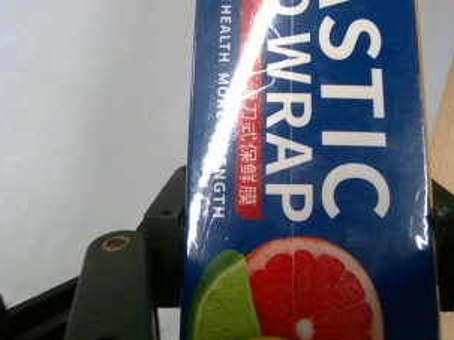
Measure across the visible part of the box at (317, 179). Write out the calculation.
Actual span ~ 5.5 cm
Endpoints: (188, 179), (427, 179)
Apparent span = 427 - 188 = 239 px
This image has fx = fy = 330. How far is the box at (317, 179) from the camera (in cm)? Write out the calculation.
Depth = focal length * actual span / apparent span = 330 * 5.5 / 239 = 7.6 cm
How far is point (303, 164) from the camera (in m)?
0.074
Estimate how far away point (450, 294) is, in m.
0.076
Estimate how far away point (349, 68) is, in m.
0.079
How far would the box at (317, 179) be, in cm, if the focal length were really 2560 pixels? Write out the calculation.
Depth = focal length * actual span / apparent span = 2560 * 5.5 / 239 = 58.9 cm
